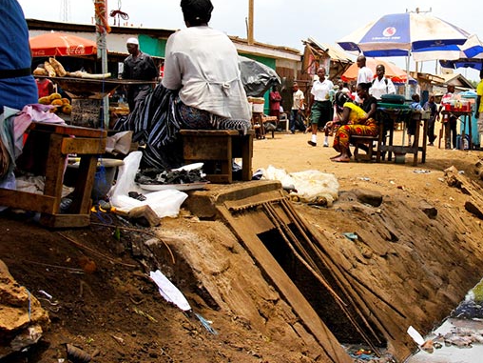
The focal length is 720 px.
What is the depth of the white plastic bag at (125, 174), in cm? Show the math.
Edge pixels: (134, 151), (112, 203)
Actual size ~ 41.4 cm
Size in pixels = sqrt((134 - 112)**2 + (203 - 151)**2) = 56 px
Depth = focal length * actual size / size in pixels = 720 * 41.4 / 56 = 532.3 cm
